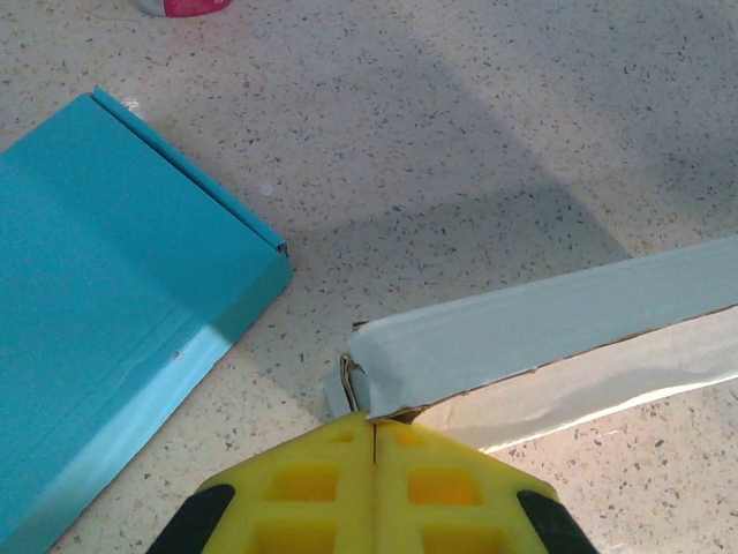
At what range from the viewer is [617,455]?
0.23m

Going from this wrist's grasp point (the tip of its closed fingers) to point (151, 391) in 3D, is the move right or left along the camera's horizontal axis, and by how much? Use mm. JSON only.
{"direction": "left", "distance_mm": 92}

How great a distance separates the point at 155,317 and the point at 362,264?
0.10 m

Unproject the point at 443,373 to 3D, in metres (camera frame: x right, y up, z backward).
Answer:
(0.016, -0.021, -0.098)

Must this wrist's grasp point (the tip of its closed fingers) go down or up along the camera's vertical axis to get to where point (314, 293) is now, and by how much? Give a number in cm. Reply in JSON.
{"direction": "up", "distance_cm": 2.5}

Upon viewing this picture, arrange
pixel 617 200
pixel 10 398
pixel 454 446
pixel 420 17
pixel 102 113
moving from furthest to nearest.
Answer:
pixel 420 17, pixel 617 200, pixel 102 113, pixel 10 398, pixel 454 446

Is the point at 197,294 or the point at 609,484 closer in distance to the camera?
the point at 197,294

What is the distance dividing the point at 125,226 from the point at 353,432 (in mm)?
170

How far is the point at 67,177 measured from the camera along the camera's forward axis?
0.21 m

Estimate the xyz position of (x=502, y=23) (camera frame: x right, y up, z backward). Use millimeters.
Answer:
(91, 172, -303)

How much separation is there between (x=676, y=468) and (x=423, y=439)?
0.22 m

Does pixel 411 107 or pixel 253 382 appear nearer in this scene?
pixel 253 382

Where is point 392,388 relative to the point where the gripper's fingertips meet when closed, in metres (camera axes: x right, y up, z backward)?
(0.004, 0.010, -0.003)

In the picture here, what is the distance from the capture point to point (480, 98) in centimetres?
28.3

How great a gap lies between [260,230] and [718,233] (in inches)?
10.72

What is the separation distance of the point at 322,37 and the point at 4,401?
0.838 ft

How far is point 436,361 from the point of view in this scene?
0.10 m

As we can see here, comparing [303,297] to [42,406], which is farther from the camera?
[303,297]

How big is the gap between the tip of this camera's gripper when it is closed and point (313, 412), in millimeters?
131

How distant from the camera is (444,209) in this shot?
0.26m

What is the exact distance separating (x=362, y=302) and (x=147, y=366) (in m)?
0.10

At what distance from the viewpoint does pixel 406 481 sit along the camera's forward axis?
2.65 inches

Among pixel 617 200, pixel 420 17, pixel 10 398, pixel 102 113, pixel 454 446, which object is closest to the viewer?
pixel 454 446

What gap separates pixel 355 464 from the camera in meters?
0.07

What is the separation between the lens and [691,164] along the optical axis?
285 mm

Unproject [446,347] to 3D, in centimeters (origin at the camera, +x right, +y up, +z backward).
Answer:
(1.8, -1.6, -10.2)

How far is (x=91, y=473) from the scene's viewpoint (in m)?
0.18
